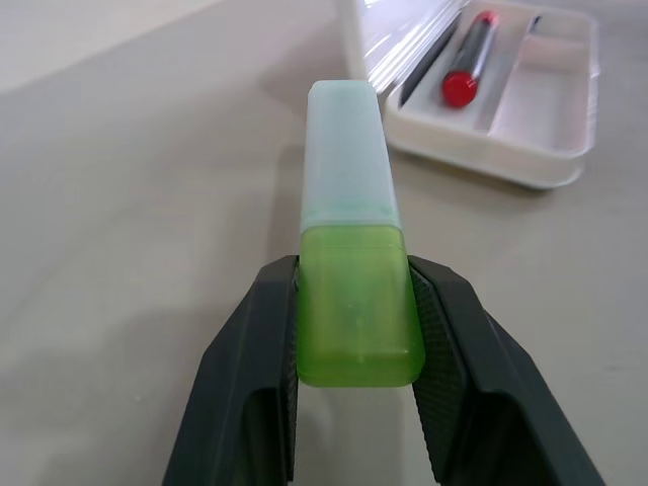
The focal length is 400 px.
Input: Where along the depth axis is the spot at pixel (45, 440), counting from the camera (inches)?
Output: It's about 3.8 inches away.
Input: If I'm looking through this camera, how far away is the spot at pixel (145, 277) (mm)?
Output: Maybe 129 millimeters.
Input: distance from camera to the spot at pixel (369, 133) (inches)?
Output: Depth: 5.5 inches.
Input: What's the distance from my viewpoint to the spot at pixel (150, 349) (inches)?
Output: 4.4 inches or so.
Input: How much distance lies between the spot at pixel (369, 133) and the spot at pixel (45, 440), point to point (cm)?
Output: About 12.9 centimeters, straight-line.
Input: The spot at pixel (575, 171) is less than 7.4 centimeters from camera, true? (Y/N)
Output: N
